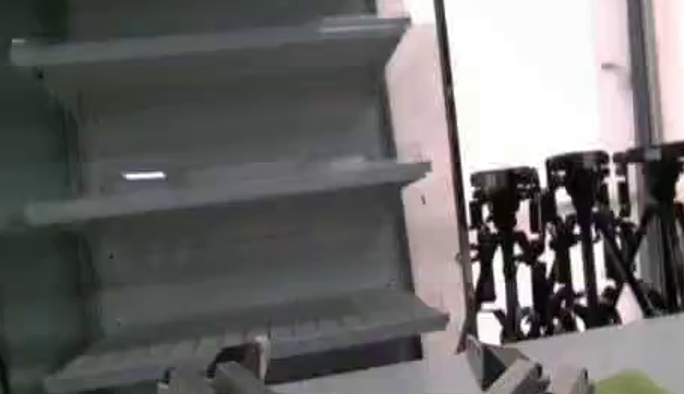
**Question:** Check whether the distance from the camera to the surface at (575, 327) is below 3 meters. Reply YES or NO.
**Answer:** YES

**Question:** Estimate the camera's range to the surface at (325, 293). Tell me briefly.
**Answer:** Somewhere near 1.47 meters.

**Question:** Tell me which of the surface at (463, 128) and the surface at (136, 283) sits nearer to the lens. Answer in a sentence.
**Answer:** It's the surface at (136, 283).

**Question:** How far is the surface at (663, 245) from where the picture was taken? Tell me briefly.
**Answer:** About 1.46 meters.

